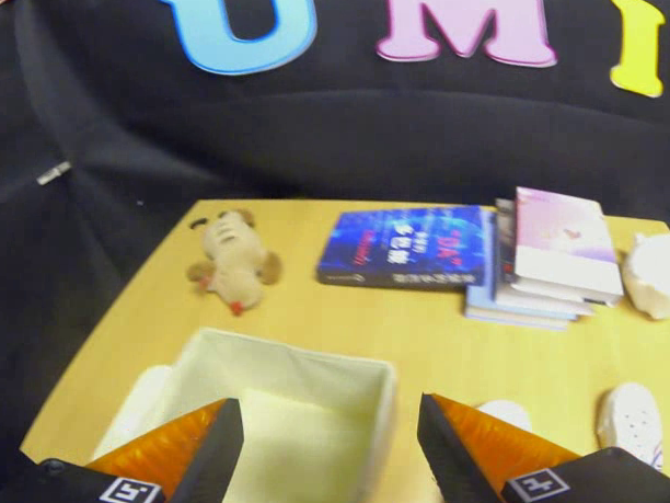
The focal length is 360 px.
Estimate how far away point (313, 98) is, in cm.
66.4
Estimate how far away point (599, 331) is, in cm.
42.4
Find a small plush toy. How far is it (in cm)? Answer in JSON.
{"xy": [241, 266], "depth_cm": 58.2}
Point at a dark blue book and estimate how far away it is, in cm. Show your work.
Pixel: (402, 248)
Edges: (326, 247), (485, 247)
Span in pixels = 485 - 326 = 159 px
Physical span: about 26.0 cm
Depth = focal length * physical span / span in pixels = 360 * 26.0 / 159 = 58.9 cm
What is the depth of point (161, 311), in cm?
60.7
